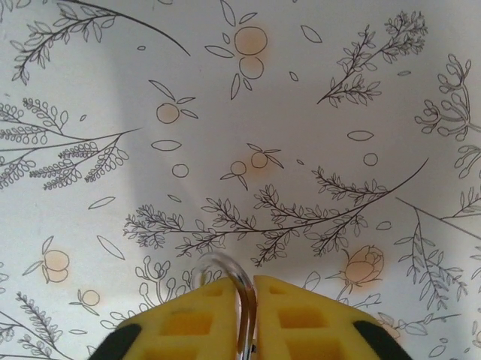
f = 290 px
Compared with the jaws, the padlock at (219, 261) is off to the left.
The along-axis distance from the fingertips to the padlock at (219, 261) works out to 1.0 inches.
